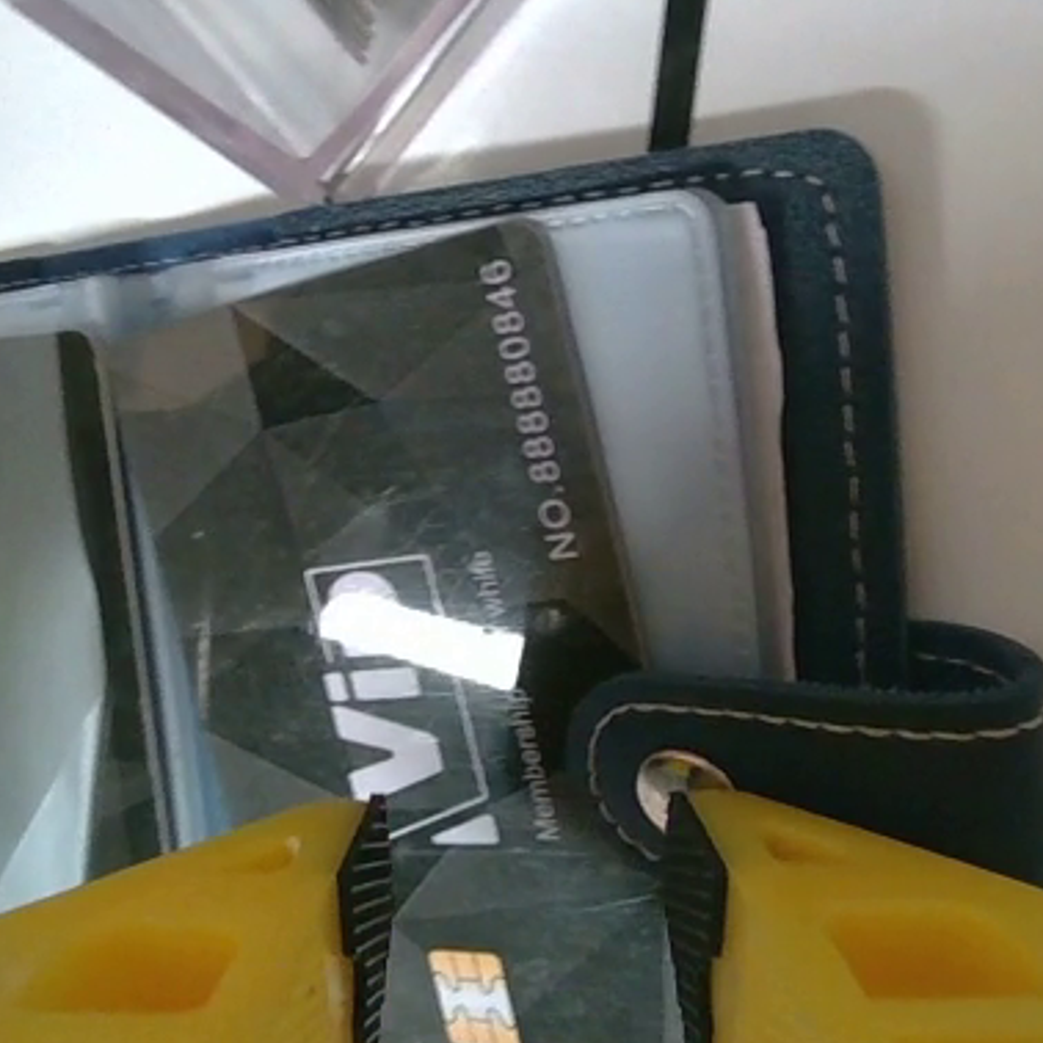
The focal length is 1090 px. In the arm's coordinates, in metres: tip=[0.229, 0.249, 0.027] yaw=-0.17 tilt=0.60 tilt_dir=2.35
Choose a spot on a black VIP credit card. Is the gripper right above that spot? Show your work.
Black VIP credit card: pixel (426, 522)
Going straight down, the gripper lands at: (581, 806)
Gap right in the image ≈ -0.015 m
Gap up in the image ≈ 0.026 m
Image right, in the arm's axes = (cos(yaw), sin(yaw)) = (cos(-0.17), sin(-0.17)) = (0.986, -0.169)
Image up, in the arm's axes = (-sin(yaw), cos(yaw)) = (0.169, 0.986)
Move = gap right · image right + gap up · image up = -0.015 · (0.986, -0.169) + 0.026 · (0.169, 0.986) = (-0.010, 0.028) m
New position = tip + move = (0.229, 0.249) + (-0.010, 0.028) = (0.219, 0.277) m
Length of the move = √((-0.010)² + 0.028²) = 0.030 m
Lined up (within 0.02 m)? 0.030 ≥ 0.02, so no
